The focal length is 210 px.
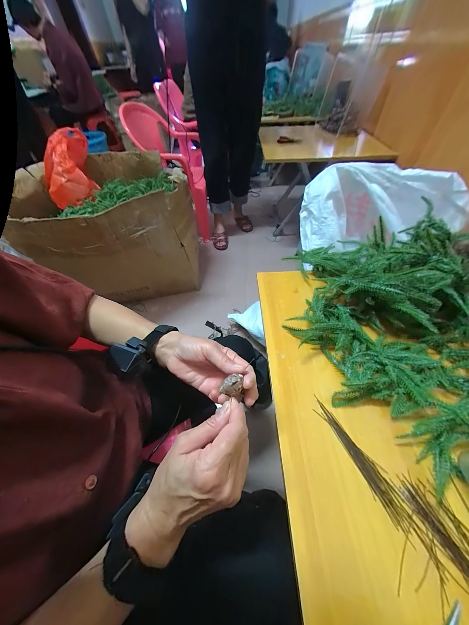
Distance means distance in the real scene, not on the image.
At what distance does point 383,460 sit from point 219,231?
4.613ft

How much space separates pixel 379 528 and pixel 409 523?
33 millimetres

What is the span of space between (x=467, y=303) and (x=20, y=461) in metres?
0.587

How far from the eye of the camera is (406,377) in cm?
29.2

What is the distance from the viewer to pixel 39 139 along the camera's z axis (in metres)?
1.390

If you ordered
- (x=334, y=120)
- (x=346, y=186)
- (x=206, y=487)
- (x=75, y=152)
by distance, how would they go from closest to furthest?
(x=206, y=487) → (x=346, y=186) → (x=75, y=152) → (x=334, y=120)

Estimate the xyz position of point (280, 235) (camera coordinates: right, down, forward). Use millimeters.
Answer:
(325, -537, 1477)

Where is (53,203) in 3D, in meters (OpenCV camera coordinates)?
(-0.853, -0.516, 0.994)

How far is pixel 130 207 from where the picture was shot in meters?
0.728

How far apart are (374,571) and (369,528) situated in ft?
0.103

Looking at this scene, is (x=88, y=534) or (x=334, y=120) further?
(x=334, y=120)

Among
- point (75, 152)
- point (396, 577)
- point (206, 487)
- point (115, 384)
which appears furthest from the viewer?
point (75, 152)

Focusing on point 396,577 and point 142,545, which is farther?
point 396,577

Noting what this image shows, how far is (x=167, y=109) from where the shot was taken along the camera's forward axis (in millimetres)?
1446

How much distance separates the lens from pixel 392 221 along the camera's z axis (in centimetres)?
56.0

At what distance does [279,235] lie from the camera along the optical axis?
4.831 ft

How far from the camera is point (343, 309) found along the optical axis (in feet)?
1.260

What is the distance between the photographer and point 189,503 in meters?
0.180

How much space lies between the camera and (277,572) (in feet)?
0.754

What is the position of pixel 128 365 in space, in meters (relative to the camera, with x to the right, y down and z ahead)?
(-0.131, 0.065, 0.261)

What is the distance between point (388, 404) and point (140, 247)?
92.6 centimetres

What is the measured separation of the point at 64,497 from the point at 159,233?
0.885m

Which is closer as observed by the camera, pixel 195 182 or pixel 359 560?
pixel 359 560
